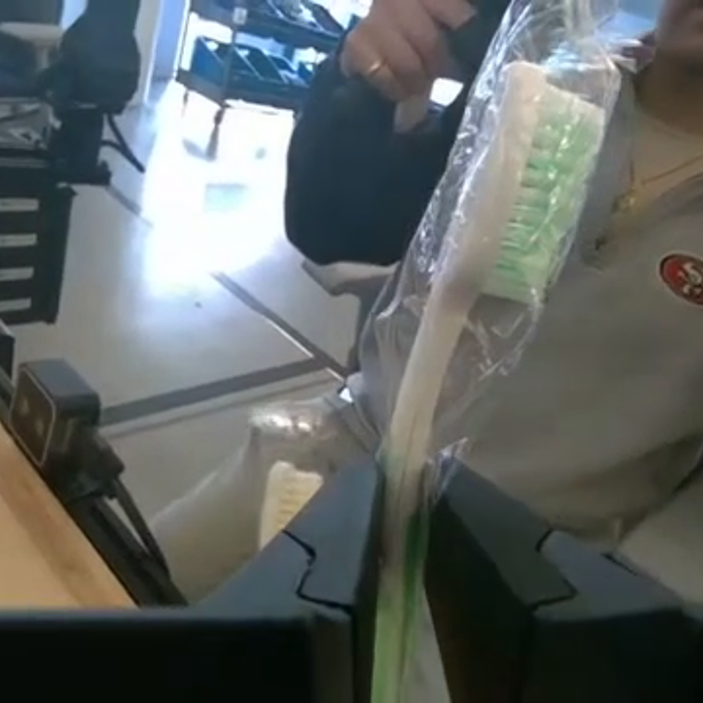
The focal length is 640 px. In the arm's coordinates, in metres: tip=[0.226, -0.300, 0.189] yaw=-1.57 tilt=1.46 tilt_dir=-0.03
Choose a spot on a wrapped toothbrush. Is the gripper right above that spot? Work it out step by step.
Wrapped toothbrush: at (498, 176)
Going straight down, the gripper lands at: (402, 467)
Error right in the image ~ -0.003 m
Error up in the image ~ 0.003 m
Image right, in the arm's axes = (cos(yaw), sin(yaw)) = (cos(-1.57), sin(-1.57)) = (0.001, -1.000)
Image up, in the arm's axes = (-sin(yaw), cos(yaw)) = (1.000, 0.001)
Move = error right * image right + error up * image up = -0.003 * (0.001, -1.000) + 0.003 * (1.000, 0.001) = (0.003, 0.003) m
Goal = tip + move = (0.226, -0.300) + (0.003, 0.003) = (0.229, -0.297) m
Length of the move = sqrt(0.003**2 + 0.003**2) = 0.004 m
Lined up (within 0.02 m)? 0.004 < 0.02, so yes
